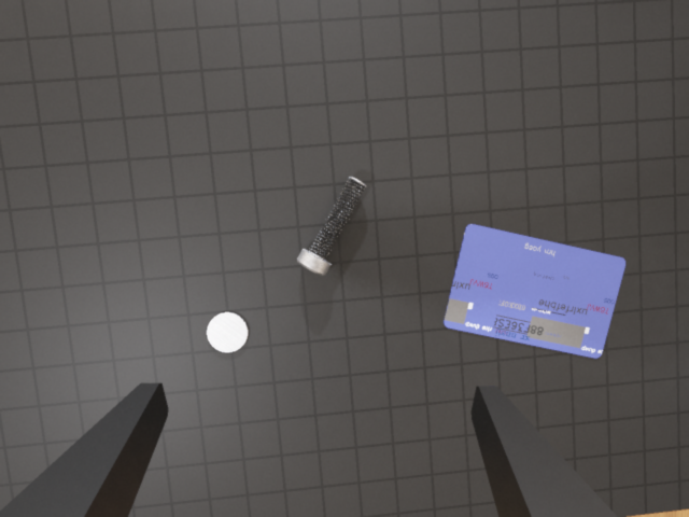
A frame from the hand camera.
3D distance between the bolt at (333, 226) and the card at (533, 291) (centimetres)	10.9
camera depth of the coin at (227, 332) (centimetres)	22.2
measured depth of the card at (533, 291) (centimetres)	22.9
